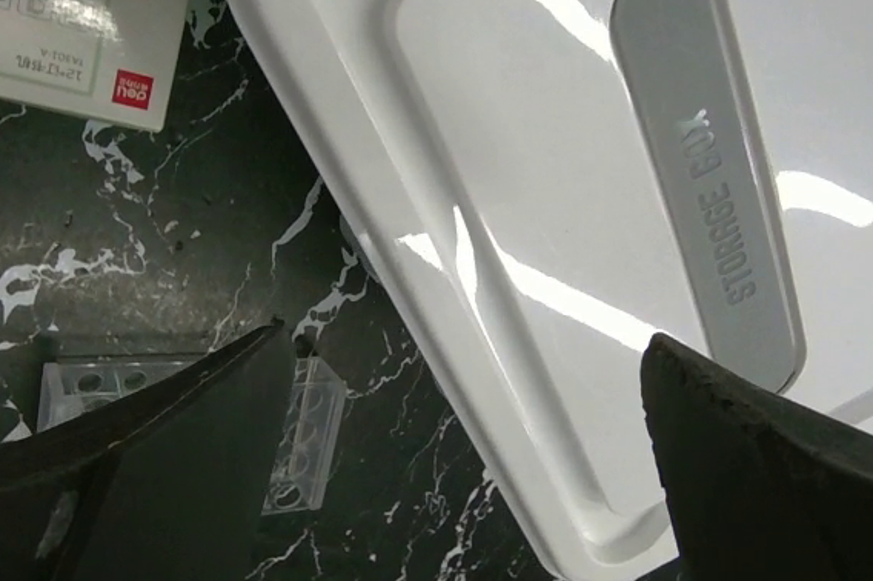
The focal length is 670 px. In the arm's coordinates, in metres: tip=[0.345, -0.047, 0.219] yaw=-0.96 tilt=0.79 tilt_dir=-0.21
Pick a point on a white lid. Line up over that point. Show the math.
White lid: pixel (607, 36)
Spot straight below the gripper: (202, 164)
Offset right in the picture ~ 0.087 m
Offset up in the picture ~ 0.060 m
Picture right, in the arm's axes = (cos(yaw), sin(yaw)) = (cos(-0.96), sin(-0.96)) = (0.574, -0.819)
Picture up, in the arm's axes = (-sin(yaw), cos(yaw)) = (0.819, 0.574)
Move = offset right * picture right + offset up * picture up = 0.087 * (0.574, -0.819) + 0.060 * (0.819, 0.574) = (0.099, -0.037) m
New position = tip + move = (0.345, -0.047) + (0.099, -0.037) = (0.444, -0.084) m
Distance to move = sqrt(0.099**2 + (-0.037)**2) = 0.106 m
Lined up already (within 0.02 m)? 0.106 >= 0.02, so no
